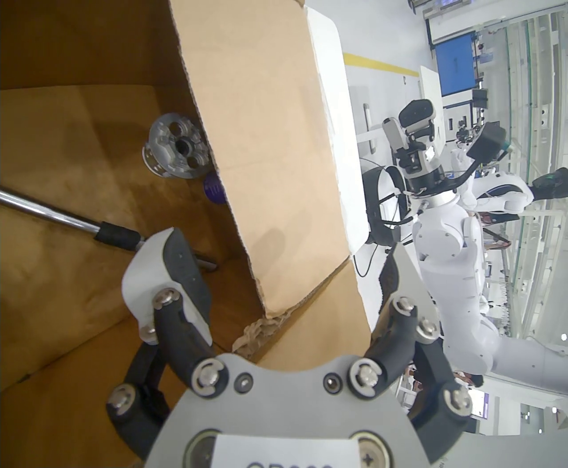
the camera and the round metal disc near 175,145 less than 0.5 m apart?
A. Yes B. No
A
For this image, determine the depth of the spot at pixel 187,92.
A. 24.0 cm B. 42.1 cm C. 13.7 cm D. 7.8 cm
A
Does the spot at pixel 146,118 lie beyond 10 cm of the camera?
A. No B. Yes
B
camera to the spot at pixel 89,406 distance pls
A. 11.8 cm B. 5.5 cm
A
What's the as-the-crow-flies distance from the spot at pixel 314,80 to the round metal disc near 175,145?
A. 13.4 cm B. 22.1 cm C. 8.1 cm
A
